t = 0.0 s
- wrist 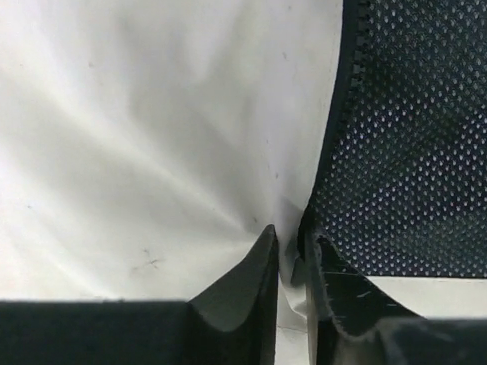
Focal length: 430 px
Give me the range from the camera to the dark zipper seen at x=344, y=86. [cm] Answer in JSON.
{"estimate_cm": 12.7}
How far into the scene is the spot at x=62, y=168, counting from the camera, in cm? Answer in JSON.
{"estimate_cm": 15.7}
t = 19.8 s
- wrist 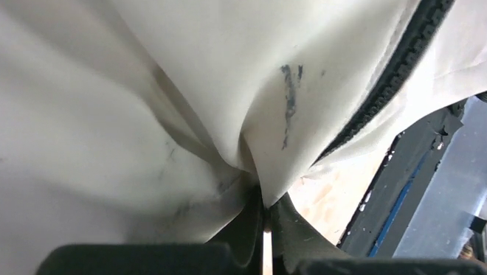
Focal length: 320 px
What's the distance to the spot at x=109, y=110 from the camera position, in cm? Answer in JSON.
{"estimate_cm": 9.6}
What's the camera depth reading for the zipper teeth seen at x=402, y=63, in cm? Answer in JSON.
{"estimate_cm": 13.5}
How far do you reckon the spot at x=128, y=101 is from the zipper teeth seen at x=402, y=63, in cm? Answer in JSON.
{"estimate_cm": 11.2}
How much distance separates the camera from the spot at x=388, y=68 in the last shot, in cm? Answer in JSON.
{"estimate_cm": 13.4}
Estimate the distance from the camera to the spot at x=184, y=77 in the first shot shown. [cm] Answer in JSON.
{"estimate_cm": 13.5}
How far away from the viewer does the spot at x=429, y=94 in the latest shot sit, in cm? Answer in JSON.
{"estimate_cm": 18.8}
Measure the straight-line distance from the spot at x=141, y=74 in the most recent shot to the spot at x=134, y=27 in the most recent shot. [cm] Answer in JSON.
{"estimate_cm": 1.4}
